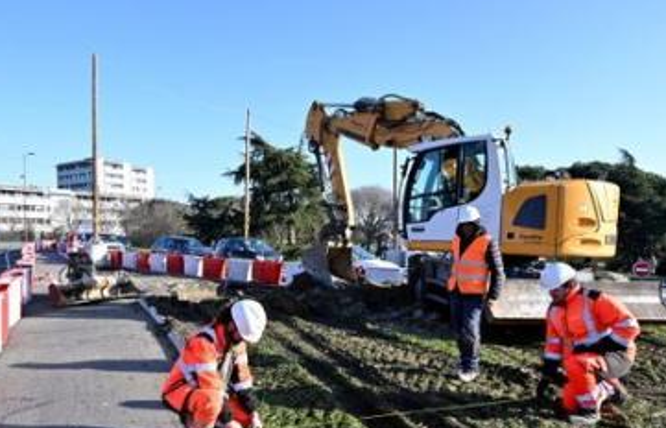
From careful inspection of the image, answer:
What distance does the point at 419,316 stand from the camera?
421 inches

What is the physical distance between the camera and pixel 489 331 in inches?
373

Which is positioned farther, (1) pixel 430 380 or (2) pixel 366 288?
(2) pixel 366 288

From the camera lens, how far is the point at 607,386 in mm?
5609

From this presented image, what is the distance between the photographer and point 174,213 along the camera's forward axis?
54.0m

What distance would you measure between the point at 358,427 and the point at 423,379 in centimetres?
177

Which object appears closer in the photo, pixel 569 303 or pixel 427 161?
pixel 569 303

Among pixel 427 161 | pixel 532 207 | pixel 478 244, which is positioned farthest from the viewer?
pixel 427 161

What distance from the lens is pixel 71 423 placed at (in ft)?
18.6

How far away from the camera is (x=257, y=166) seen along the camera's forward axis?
34990 millimetres

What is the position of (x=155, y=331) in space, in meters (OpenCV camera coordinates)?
(-3.06, 2.05, 10.80)

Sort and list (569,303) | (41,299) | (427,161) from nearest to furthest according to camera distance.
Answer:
(569,303) < (427,161) < (41,299)

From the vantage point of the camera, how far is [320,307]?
39.6 ft

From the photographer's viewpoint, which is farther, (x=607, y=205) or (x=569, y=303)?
(x=607, y=205)

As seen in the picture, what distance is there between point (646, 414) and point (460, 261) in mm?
2386

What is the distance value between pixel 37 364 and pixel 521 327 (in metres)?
6.77

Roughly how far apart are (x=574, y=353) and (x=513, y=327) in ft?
11.8

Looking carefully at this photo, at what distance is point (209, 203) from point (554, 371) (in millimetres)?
33263

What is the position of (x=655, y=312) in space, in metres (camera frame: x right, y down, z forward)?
(4.65, 1.44, 9.07)

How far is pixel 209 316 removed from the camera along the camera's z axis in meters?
12.0

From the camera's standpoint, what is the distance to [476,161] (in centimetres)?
978

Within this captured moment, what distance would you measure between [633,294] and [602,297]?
12.9 ft

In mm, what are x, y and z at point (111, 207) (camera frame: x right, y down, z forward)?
(-26973, -613, 77150)
